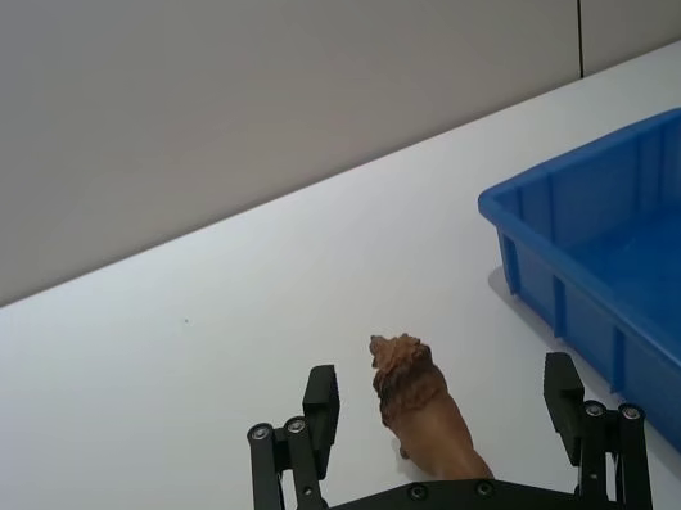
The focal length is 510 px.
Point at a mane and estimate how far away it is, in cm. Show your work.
Location: (406, 370)
Opposite edges: (376, 392), (432, 360)
Size in the image = sqrt((432 - 376)^2 + (392 - 360)^2) = 64 px
Actual size: about 2.6 cm
Distance from the camera = focal length * actual size / size in the image = 510 * 2.6 / 64 = 20.7 cm
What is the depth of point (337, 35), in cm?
47.9
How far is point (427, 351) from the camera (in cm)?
21.5
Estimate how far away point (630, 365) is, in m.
0.23
